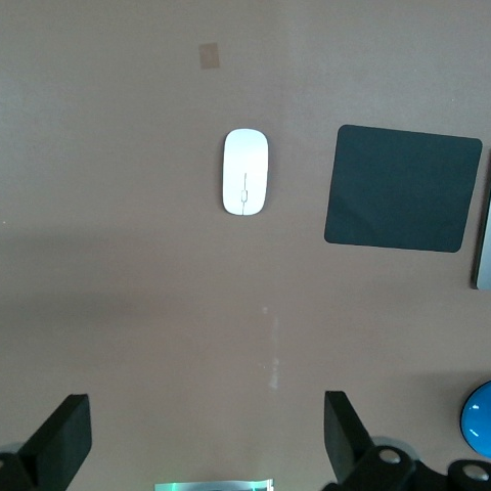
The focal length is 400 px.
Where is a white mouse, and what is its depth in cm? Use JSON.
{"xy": [246, 145], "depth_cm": 51.7}
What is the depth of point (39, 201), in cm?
52.3
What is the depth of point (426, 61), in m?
0.518
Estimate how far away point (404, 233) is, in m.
0.569
